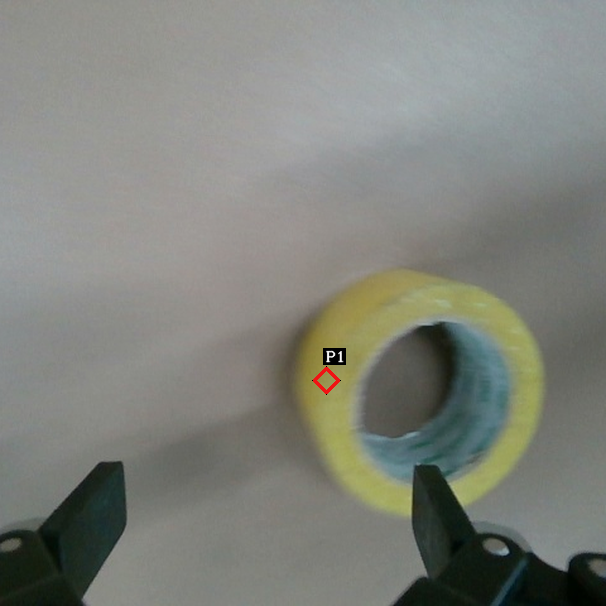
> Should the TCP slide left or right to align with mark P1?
right
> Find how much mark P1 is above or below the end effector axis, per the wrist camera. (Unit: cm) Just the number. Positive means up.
+2.7
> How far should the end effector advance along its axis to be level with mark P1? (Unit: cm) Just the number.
4.9
